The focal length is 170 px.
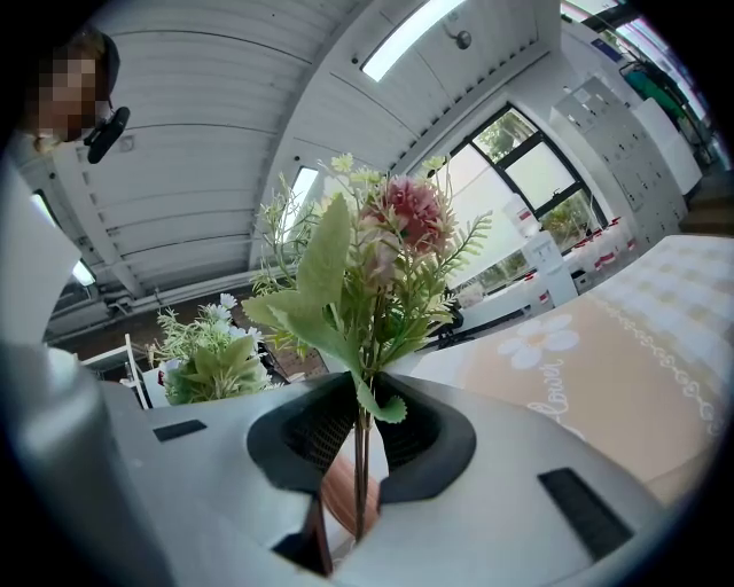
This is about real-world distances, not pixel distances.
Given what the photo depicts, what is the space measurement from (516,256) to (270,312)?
9.767 feet

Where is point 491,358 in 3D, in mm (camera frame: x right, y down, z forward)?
(285, 156, 333)

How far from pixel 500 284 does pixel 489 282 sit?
0.180 meters

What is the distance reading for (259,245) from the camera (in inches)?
95.37

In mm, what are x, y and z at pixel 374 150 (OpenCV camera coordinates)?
(103, -1935, 2024)

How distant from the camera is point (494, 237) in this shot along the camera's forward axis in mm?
2179

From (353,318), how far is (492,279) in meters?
2.960

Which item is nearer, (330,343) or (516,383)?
(330,343)

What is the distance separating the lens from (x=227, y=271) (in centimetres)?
268.9

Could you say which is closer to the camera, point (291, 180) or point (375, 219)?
point (375, 219)

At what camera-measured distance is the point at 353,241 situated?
0.340 ft

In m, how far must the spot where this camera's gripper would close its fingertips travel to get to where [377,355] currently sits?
0.018

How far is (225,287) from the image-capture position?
96.30 inches

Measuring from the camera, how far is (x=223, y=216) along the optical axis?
1.720 meters

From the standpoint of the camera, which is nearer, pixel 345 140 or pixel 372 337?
pixel 372 337

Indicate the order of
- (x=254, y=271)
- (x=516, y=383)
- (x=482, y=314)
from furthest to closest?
(x=254, y=271) → (x=482, y=314) → (x=516, y=383)

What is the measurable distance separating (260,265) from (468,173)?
386.8 centimetres

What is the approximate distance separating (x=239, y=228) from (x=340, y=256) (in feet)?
9.194

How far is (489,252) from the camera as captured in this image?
7.497ft

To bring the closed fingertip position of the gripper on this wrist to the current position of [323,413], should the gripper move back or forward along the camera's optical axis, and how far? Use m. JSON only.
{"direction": "back", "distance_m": 0.028}

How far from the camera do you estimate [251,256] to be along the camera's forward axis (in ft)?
8.145

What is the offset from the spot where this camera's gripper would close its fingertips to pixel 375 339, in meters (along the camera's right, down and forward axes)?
(0.012, -0.021, 0.001)

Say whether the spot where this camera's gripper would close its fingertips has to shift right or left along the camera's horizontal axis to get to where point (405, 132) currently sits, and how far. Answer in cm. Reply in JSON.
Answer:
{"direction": "right", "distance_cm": 54.0}

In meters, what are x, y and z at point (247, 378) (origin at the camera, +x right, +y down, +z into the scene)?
(-0.139, 0.103, 0.165)

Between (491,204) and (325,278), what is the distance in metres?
3.008

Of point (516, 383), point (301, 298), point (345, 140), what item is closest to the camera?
point (301, 298)

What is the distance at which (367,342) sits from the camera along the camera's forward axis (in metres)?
0.108
